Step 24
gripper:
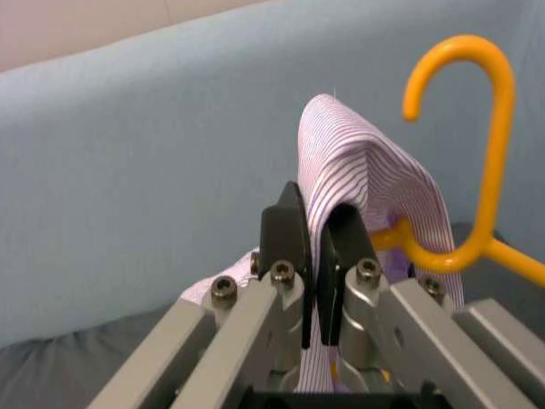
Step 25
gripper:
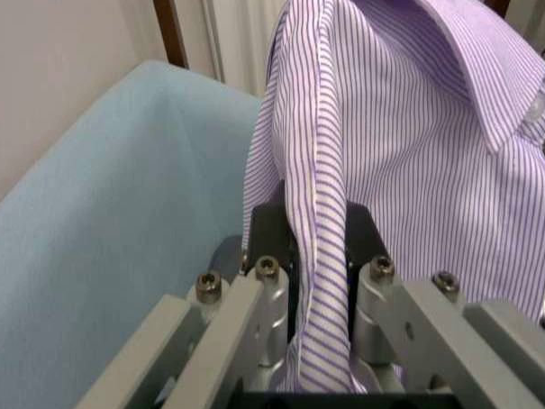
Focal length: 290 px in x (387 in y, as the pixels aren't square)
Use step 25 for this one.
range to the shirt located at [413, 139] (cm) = 17
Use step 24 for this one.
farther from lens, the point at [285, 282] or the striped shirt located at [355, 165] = striped shirt located at [355, 165]
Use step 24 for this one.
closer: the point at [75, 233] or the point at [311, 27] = point at [311, 27]
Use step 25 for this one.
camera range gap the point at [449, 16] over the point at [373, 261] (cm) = 5
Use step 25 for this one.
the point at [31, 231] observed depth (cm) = 38
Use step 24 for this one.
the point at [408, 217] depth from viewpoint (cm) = 15
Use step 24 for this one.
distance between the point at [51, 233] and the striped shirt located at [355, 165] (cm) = 61
